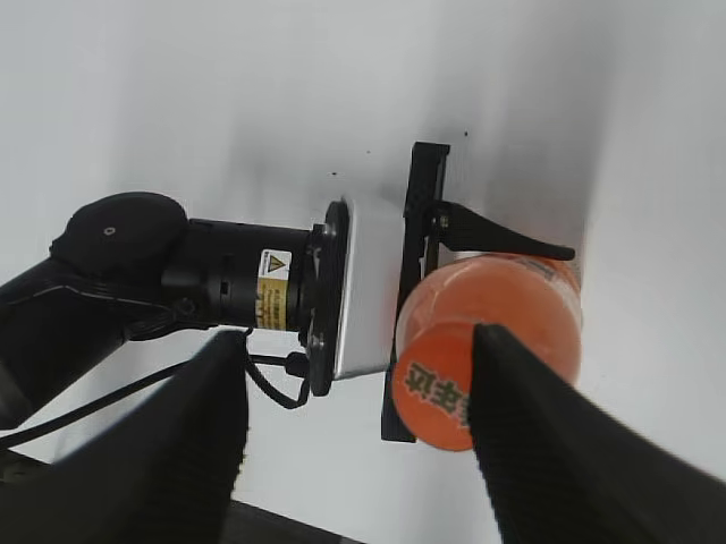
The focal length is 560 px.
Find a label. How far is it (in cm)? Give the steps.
Pixel: (273, 272)
Edges: (269, 329), (276, 251)
Size in the image = √((276 − 269)² + (329 − 251)²) = 78 px
True size ≈ 4.1 cm
Distance from the camera = focal length × true size ÷ size in the image = 560 × 4.1 ÷ 78 = 29.4 cm
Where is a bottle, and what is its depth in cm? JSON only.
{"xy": [523, 294], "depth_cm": 17.6}
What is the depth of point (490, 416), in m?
0.10
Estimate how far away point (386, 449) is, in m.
0.40
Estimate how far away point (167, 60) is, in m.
0.45
